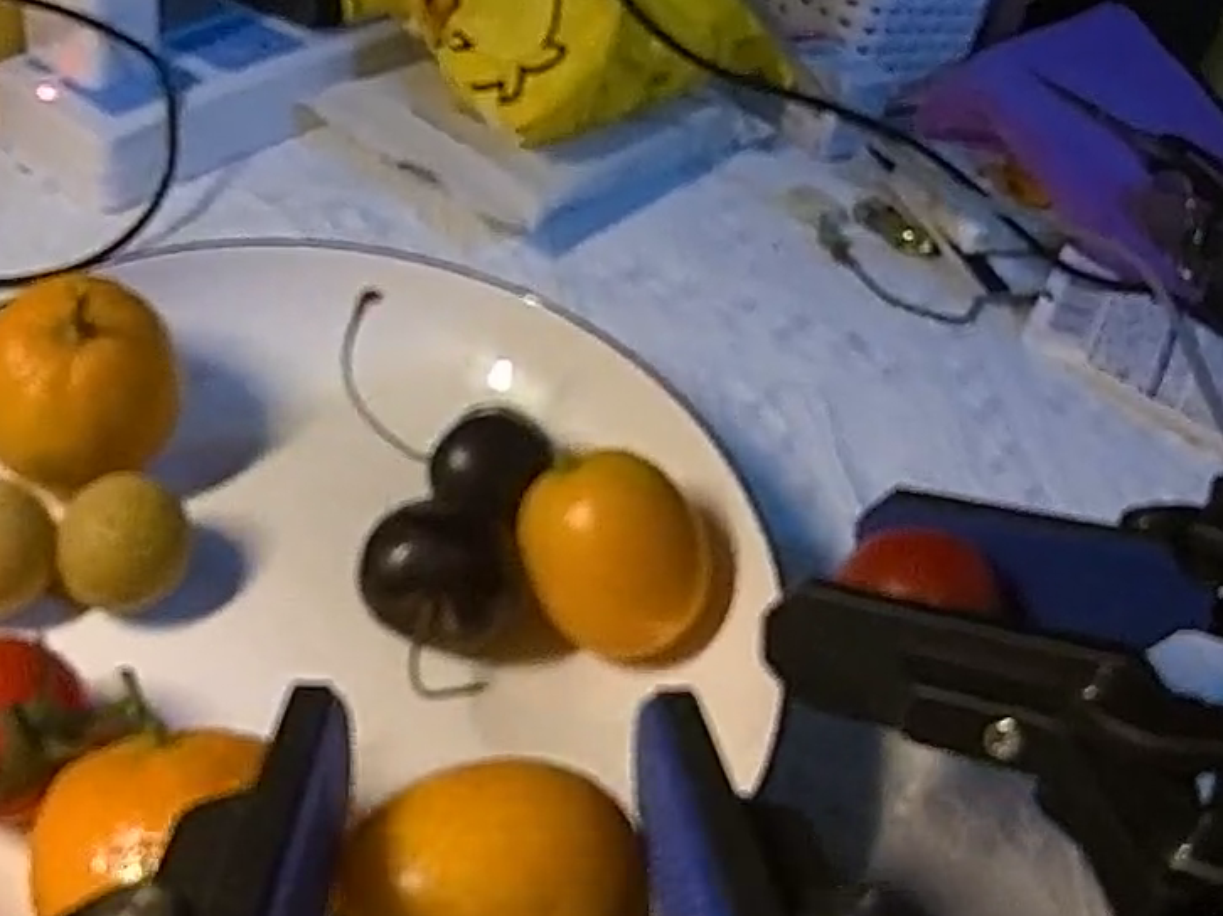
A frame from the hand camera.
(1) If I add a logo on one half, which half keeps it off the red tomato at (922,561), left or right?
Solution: left
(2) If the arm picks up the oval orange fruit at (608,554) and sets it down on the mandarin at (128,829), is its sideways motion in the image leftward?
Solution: yes
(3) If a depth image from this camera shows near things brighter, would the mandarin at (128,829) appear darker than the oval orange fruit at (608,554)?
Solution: no
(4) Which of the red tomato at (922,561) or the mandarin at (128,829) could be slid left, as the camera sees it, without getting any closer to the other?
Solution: the mandarin
